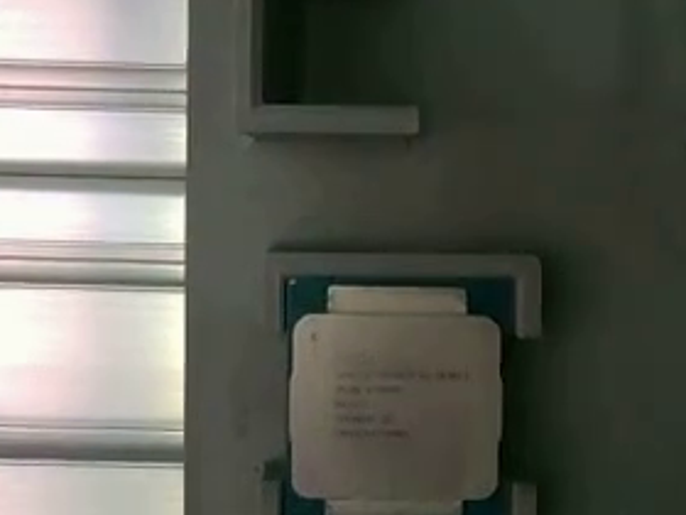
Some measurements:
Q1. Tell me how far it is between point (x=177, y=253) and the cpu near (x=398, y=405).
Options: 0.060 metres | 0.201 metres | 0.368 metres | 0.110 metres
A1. 0.060 metres

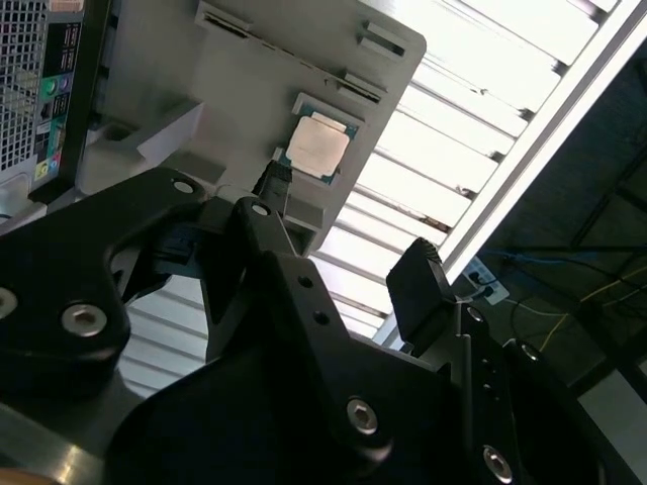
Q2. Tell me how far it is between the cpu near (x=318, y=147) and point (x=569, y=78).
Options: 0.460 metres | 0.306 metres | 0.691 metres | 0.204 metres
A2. 0.204 metres

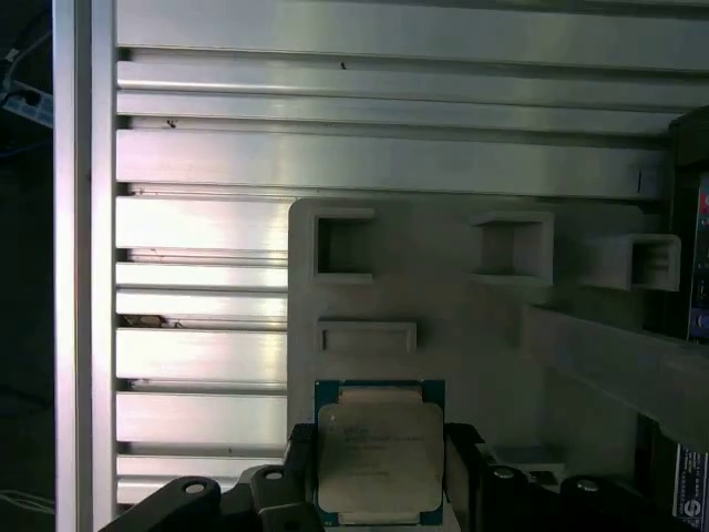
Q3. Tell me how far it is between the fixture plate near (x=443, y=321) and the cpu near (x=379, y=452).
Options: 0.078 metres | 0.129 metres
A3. 0.129 metres

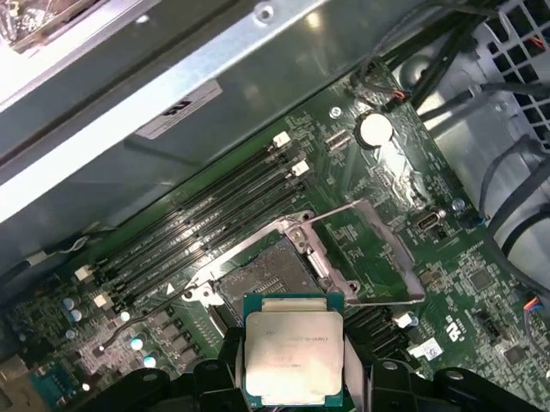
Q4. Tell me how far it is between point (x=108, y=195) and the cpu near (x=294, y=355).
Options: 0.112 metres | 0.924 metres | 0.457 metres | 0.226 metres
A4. 0.112 metres

